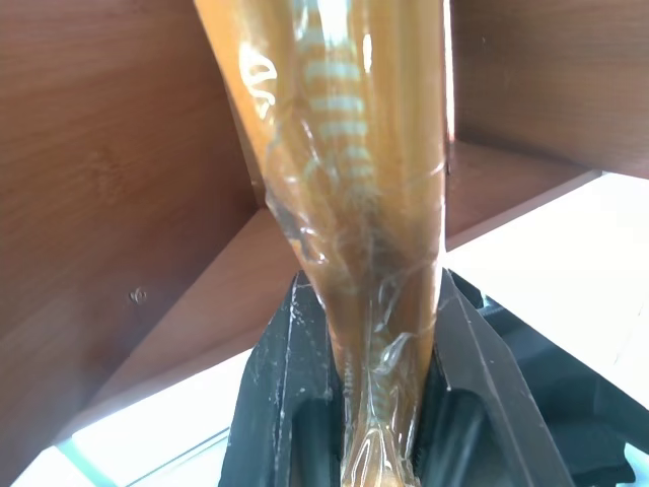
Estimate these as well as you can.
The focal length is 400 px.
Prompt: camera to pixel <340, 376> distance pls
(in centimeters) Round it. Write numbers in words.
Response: seven centimetres

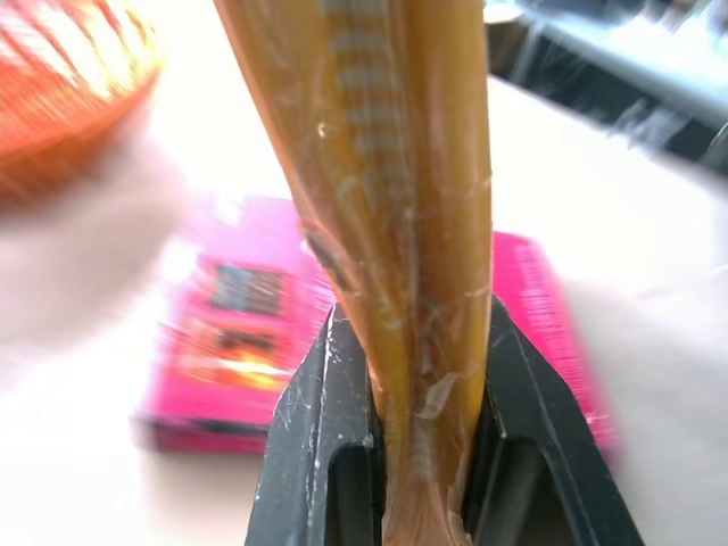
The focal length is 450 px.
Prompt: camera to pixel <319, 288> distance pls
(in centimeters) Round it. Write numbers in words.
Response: twenty-three centimetres

